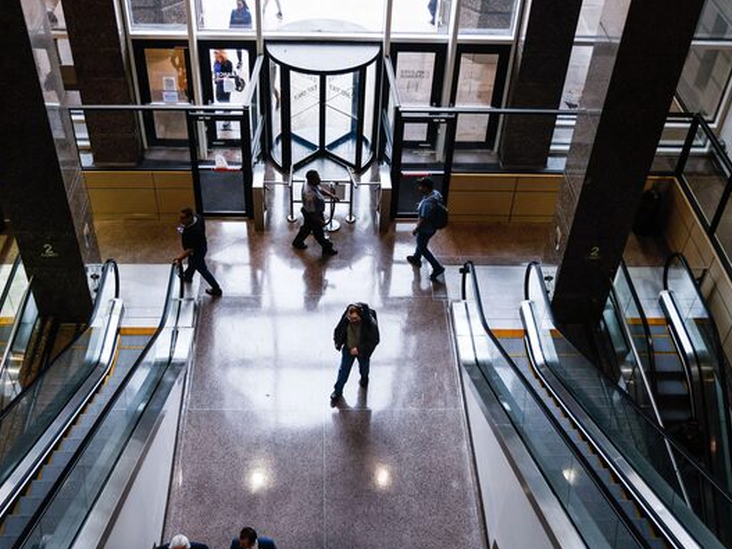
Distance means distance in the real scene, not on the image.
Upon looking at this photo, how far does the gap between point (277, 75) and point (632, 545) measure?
944 centimetres

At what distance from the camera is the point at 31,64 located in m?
7.17

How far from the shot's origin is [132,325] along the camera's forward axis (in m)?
9.41

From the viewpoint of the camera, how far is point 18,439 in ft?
21.8

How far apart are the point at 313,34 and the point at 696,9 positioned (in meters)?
6.42

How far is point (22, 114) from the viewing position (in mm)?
7476

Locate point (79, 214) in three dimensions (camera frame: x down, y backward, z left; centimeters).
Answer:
(-62, -849, 298)

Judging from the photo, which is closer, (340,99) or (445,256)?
(445,256)

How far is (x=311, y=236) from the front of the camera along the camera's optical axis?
1126cm

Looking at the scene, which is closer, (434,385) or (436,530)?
(436,530)

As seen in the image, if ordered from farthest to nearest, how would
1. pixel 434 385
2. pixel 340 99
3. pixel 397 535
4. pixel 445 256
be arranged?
1. pixel 340 99
2. pixel 445 256
3. pixel 434 385
4. pixel 397 535

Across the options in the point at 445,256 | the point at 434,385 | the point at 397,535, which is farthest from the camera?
the point at 445,256

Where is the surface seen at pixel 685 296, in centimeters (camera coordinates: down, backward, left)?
(26, -928, -365)

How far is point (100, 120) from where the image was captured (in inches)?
449

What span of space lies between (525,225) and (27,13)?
7252 millimetres

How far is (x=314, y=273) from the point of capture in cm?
1045

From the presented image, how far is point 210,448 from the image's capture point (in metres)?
7.85

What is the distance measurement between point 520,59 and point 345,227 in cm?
334

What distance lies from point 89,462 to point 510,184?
7.54 meters

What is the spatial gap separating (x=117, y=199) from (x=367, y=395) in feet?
16.8

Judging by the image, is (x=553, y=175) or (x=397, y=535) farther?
(x=553, y=175)

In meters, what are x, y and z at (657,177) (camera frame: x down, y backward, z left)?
(-1.36, -11.52, -4.11)

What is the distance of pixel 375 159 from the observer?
42.0 ft
